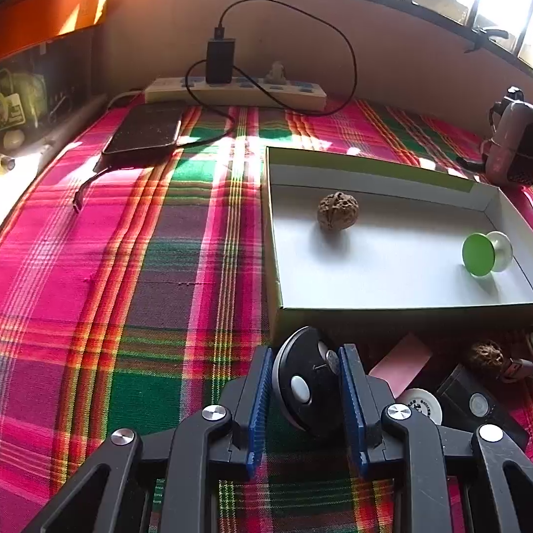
From the lens, the walnut at <338, 210> is about 7.9 inches away.
The estimated width of the walnut at <338, 210> is 1.1 inches.
From the viewpoint of this photo, the box at <393, 273> is 7.9 inches away.
